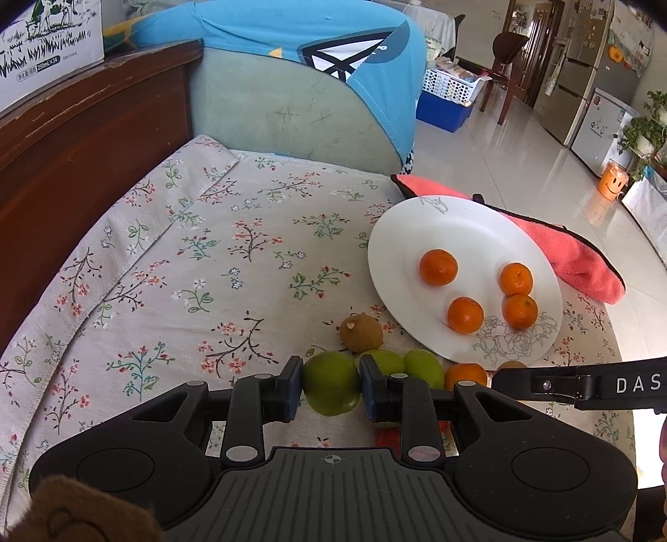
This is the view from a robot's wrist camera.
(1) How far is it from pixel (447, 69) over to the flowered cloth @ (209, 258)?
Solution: 1698 mm
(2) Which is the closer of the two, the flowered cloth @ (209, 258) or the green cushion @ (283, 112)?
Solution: the flowered cloth
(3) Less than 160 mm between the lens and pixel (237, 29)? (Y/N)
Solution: N
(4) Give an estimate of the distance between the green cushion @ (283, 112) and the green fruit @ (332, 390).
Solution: 373 mm
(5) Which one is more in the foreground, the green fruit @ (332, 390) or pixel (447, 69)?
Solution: the green fruit @ (332, 390)
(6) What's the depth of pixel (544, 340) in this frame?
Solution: 228 mm
